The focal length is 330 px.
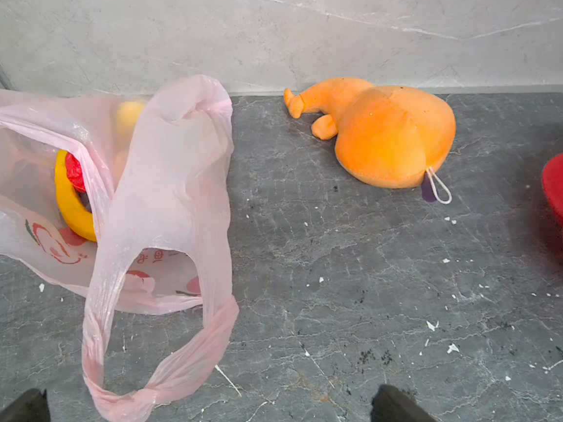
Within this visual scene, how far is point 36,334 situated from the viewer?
0.32 meters

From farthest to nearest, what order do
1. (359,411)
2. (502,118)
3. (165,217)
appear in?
1. (502,118)
2. (359,411)
3. (165,217)

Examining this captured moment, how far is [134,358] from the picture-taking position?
31.8 centimetres

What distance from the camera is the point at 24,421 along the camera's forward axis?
6.8cm

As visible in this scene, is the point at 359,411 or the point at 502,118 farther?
the point at 502,118

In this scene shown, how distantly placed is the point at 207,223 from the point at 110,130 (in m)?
0.17

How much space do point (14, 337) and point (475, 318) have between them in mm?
496

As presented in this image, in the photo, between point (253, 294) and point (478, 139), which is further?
point (478, 139)

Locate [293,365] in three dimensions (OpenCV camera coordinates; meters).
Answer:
(0.009, 0.144, 0.333)

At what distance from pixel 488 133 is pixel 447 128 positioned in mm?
154

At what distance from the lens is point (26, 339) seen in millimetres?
313

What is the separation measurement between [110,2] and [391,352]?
1.796 ft

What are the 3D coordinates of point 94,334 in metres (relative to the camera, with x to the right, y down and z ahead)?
(-0.134, 0.083, 0.211)

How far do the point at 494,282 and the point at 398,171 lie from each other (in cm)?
14.6

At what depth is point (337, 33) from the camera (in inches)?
19.94

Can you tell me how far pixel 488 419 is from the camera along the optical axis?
32.9 cm

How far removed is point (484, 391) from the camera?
1.120ft

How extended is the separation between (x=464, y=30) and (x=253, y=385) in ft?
1.68

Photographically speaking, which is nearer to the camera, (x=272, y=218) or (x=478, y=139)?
(x=272, y=218)

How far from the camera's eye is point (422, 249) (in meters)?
0.42

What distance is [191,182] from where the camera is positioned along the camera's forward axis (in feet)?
0.88

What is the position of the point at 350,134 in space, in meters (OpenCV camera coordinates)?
(0.075, -0.083, 0.417)

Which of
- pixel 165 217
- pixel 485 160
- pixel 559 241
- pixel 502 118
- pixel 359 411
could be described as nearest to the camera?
pixel 165 217
